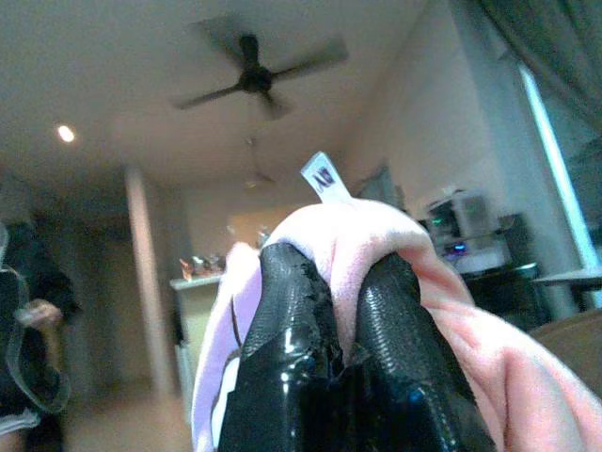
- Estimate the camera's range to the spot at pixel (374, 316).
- About 0.065 metres.
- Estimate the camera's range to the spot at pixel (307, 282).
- About 0.071 metres.
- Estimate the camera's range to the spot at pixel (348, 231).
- About 0.079 metres.
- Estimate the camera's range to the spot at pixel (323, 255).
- About 0.076 metres.
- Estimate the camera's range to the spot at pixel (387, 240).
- About 0.082 metres.
